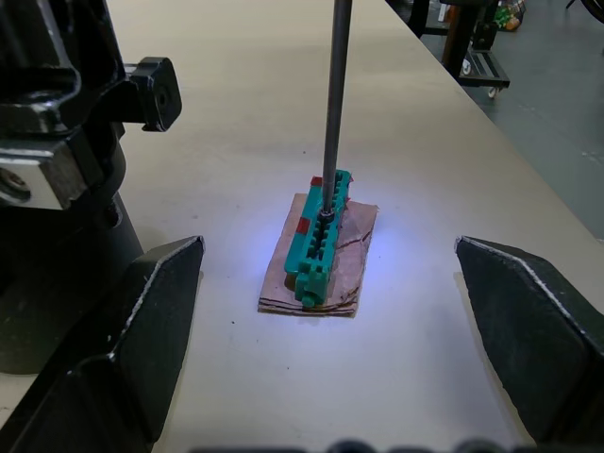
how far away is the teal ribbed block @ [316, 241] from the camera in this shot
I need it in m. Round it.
Maybe 0.10 m.
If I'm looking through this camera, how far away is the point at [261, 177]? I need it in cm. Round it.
It's roughly 14 cm from the lens.
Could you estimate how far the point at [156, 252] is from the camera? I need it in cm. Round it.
About 8 cm.
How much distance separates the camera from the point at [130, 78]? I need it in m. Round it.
The point at [130, 78] sits about 0.07 m away.
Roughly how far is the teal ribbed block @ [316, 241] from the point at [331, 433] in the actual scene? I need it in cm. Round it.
5 cm
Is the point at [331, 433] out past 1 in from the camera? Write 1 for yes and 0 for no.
1
